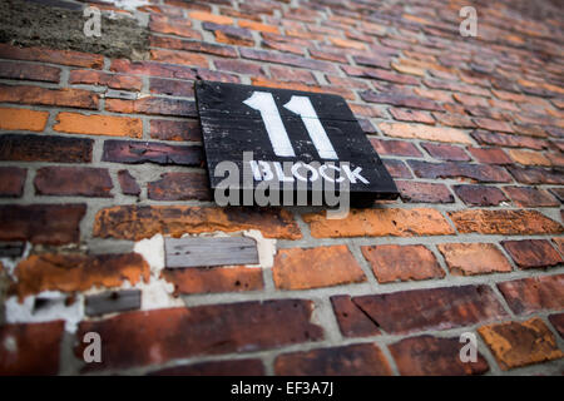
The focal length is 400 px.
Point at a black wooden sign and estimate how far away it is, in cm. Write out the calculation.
Position in the image: (286, 145)
Edge pixels: (201, 120), (391, 178)
Apparent size = sqrt((391 - 201)**2 + (178 - 120)**2) = 199 px
True size ~ 26.6 cm
Distance = focal length * true size / apparent size = 400 * 26.6 / 199 = 53.5 cm
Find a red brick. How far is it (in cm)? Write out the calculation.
Position in the image: (201, 332)
Edge pixels: (75, 350), (318, 327)
Apparent size = sqrt((318 - 75)**2 + (350 - 327)**2) = 244 px
True size ~ 23.8 cm
Distance = focal length * true size / apparent size = 400 * 23.8 / 244 = 39.0 cm
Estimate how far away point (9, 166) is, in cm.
44.0
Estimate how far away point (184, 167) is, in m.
0.510
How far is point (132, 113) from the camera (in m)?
0.551
